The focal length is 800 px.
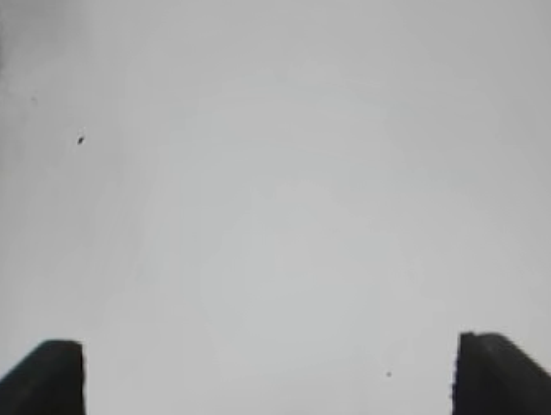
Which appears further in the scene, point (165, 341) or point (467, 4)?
point (165, 341)

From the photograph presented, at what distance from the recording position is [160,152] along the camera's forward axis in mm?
386

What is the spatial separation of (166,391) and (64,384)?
302mm

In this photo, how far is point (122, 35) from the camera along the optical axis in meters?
0.384

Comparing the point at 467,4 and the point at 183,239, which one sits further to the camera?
the point at 183,239

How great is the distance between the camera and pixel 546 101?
1.101 ft

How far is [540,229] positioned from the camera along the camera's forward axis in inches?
13.48

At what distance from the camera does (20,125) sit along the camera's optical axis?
1.327 ft

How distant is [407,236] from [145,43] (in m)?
0.151

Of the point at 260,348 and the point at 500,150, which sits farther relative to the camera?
the point at 260,348

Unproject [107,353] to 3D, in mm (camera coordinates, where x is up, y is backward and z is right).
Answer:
(-74, -408, -85)

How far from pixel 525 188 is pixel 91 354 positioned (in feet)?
0.744

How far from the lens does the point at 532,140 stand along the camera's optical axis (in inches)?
13.35

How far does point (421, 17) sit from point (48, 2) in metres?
0.178

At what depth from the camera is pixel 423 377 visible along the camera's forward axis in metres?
0.365

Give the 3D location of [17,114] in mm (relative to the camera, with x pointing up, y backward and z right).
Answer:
(46, -404, -128)

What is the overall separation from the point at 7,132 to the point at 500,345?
0.343 m

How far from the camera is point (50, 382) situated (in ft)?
0.335

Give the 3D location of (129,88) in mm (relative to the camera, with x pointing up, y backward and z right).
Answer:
(57, -386, -70)

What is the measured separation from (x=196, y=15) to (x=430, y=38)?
0.350 ft

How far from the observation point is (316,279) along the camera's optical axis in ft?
1.223
